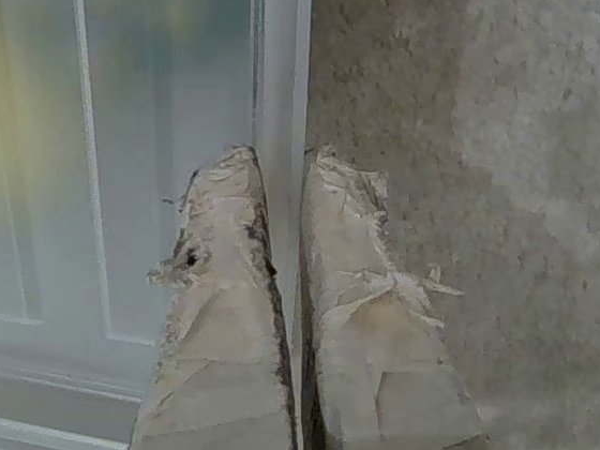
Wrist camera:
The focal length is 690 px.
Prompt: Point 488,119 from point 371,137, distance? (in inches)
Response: about 1.2 in

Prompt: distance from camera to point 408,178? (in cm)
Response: about 20.5 cm

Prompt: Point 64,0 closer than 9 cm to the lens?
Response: no

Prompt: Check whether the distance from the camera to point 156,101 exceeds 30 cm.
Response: no

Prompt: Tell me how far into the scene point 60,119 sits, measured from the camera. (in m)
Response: about 0.209 m

